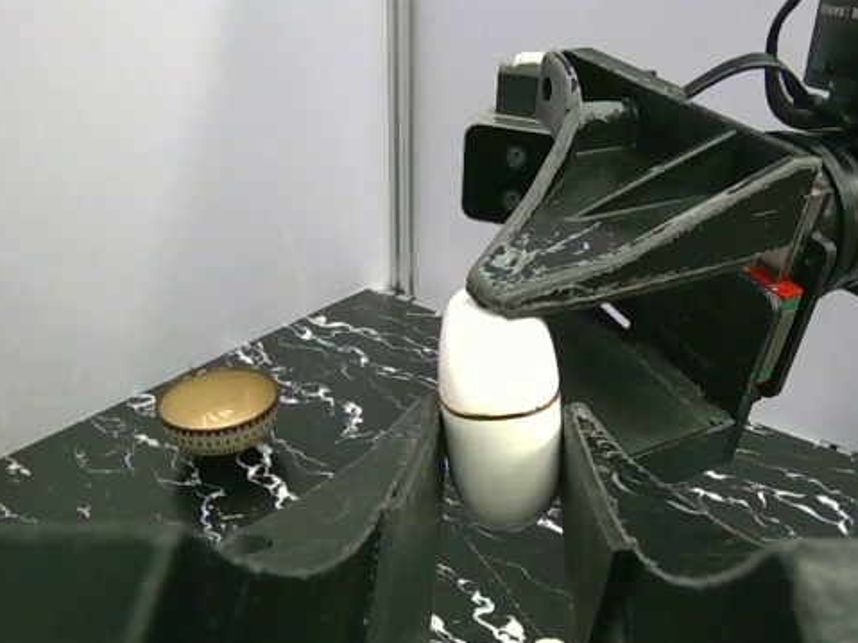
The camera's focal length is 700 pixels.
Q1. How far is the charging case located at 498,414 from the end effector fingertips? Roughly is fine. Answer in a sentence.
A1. Distance from the claw tips to the charging case located at 498,414 is estimated at 1 in.

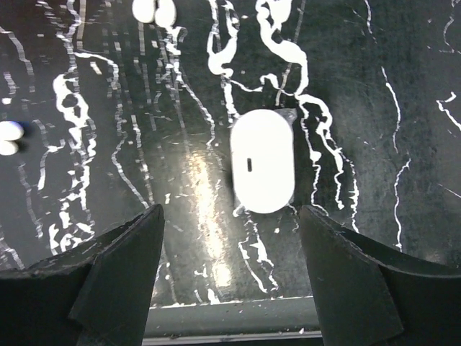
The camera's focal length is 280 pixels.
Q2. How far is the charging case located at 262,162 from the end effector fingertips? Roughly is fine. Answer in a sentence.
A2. Distance from the claw tips to the charging case located at 262,162 is estimated at 2 in.

